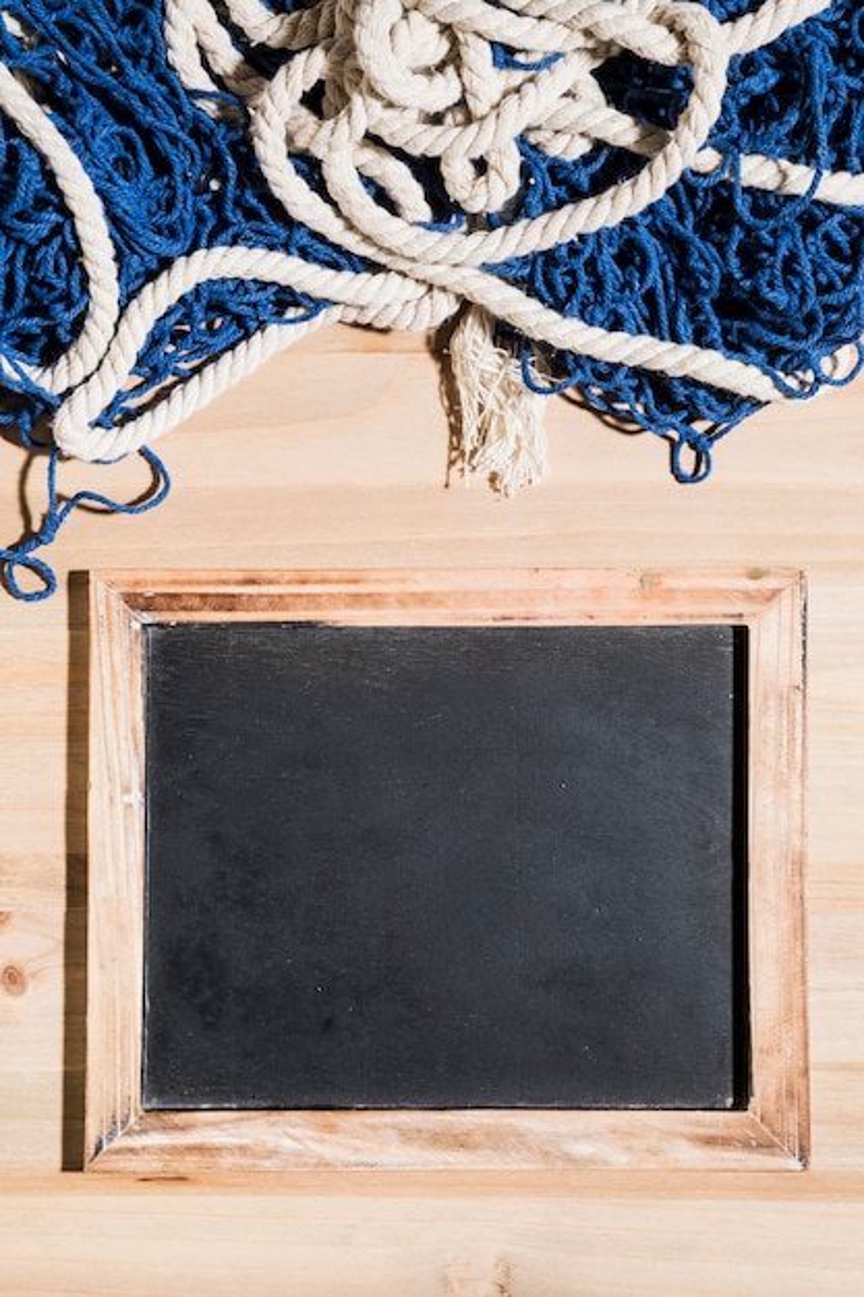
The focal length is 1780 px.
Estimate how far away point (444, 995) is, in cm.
69.4
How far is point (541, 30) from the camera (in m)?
0.642
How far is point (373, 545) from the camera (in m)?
0.699
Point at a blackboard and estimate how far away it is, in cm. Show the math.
Pixel: (446, 873)
Opposite edges: (92, 873), (800, 867)
Span in the image = sqrt((800 - 92)**2 + (873 - 867)**2) = 708 px
True span ~ 27.7 cm
Depth = focal length * true span / span in the image = 1780 * 27.7 / 708 = 69.6 cm
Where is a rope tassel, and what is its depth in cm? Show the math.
Pixel: (496, 407)
Opposite edges: (469, 309), (519, 487)
Span in the image = sqrt((519 - 469)**2 + (487 - 309)**2) = 185 px
True span ~ 7.2 cm
Depth = focal length * true span / span in the image = 1780 * 7.2 / 185 = 69.3 cm
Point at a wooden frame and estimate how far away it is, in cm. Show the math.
Pixel: (452, 1130)
Opposite edges: (92, 881), (800, 887)
Span in the image = sqrt((800 - 92)**2 + (887 - 881)**2) = 708 px
True span ~ 27.6 cm
Depth = focal length * true span / span in the image = 1780 * 27.6 / 708 = 69.4 cm
